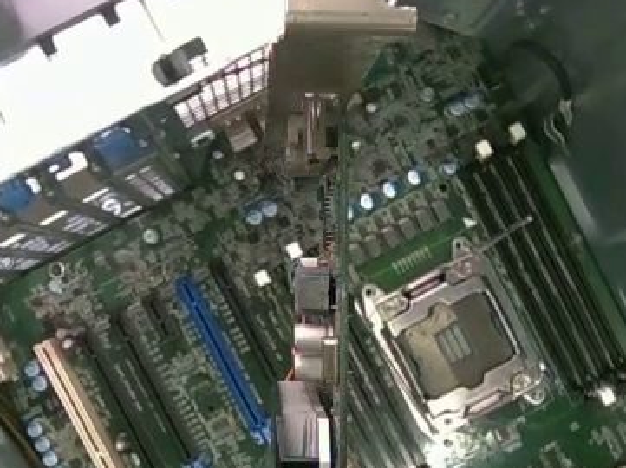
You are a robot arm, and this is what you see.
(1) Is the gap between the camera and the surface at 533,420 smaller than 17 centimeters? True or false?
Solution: false
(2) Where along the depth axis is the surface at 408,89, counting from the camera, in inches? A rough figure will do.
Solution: It's roughly 15 inches from the lens.
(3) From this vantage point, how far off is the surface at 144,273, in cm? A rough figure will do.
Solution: Estimated at 37 centimeters.
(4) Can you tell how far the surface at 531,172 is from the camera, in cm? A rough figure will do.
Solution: I'd estimate 38 centimeters.
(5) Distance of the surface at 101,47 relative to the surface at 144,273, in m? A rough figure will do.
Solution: About 0.13 meters, straight-line.
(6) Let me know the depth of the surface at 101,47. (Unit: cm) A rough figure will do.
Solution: 40 centimeters from the camera.
